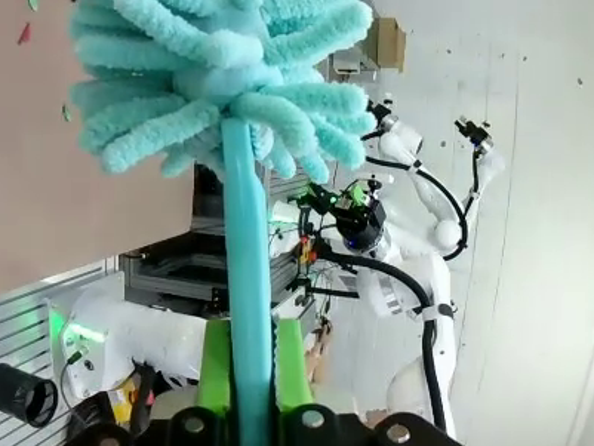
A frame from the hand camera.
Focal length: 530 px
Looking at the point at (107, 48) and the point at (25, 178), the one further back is the point at (25, 178).
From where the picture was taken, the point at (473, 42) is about 341.4 centimeters away.
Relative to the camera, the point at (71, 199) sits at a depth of 70.2 centimeters.
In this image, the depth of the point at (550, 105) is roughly 330.7 centimeters.
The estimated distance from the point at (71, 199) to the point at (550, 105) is 339.1 centimeters.
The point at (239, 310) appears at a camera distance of 12.6 centimeters.
